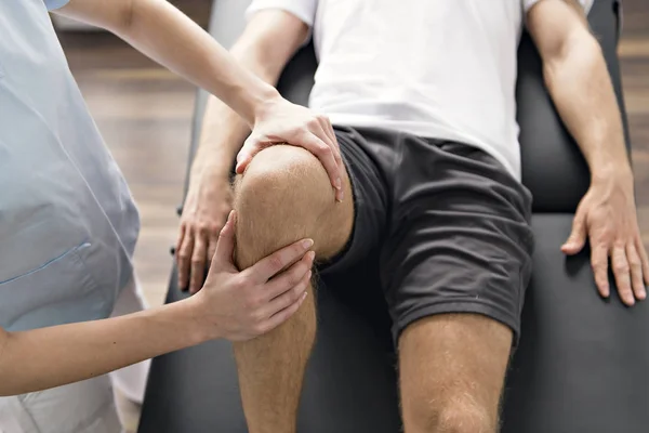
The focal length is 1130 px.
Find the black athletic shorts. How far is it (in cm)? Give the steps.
Pixel: (437, 226)
Edge pixels: (338, 127), (521, 309)
Size in pixels = √((521 − 338)² + (309 − 127)²) = 258 px
Physical size ≈ 37.0 cm
Depth = focal length × physical size / size in pixels = 1130 × 37.0 / 258 = 162.1 cm
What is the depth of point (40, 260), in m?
1.47
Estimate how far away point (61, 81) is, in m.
1.48
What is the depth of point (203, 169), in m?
1.73
